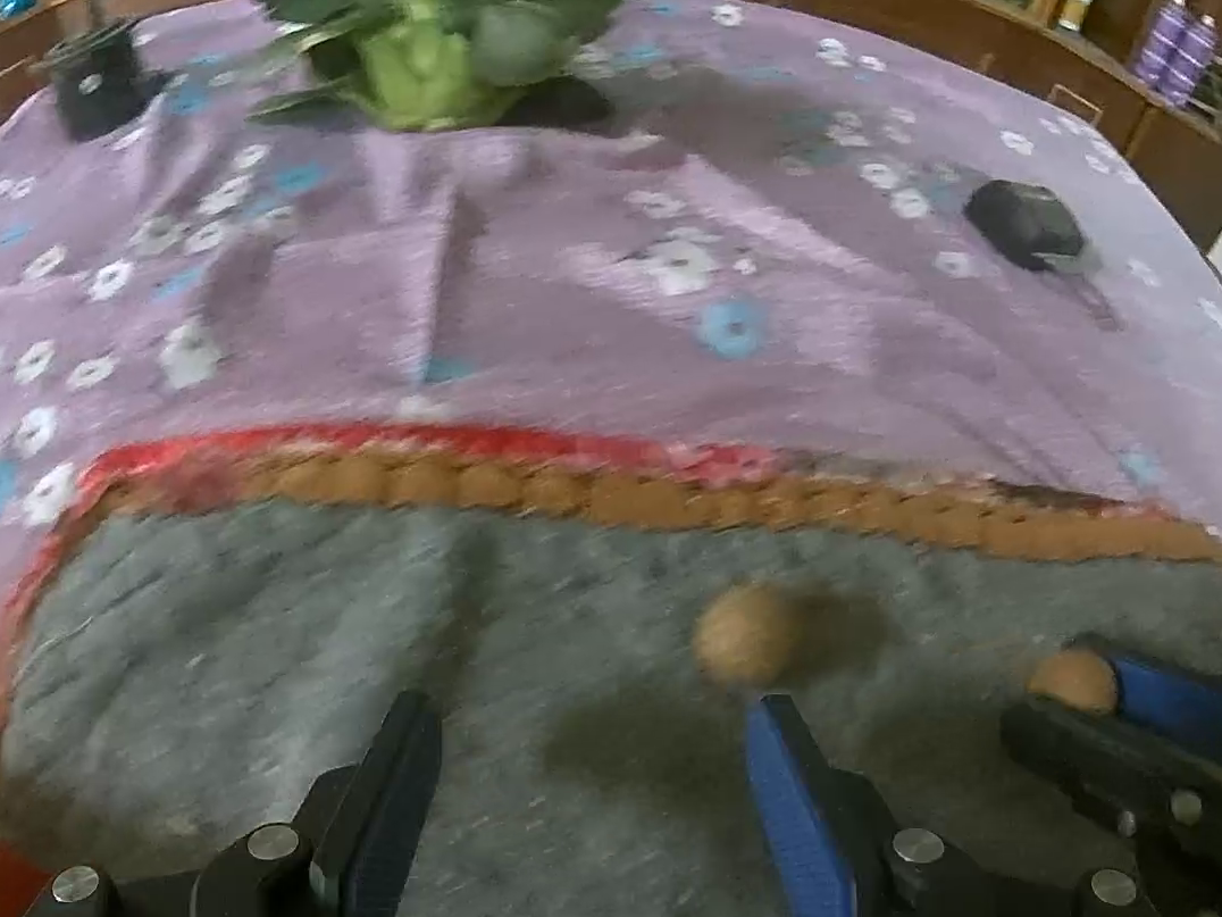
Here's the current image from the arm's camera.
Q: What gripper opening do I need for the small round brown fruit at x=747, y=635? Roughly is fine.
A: 0.02 m
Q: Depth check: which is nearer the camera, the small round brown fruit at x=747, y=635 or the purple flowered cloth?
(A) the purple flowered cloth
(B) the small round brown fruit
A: (B)
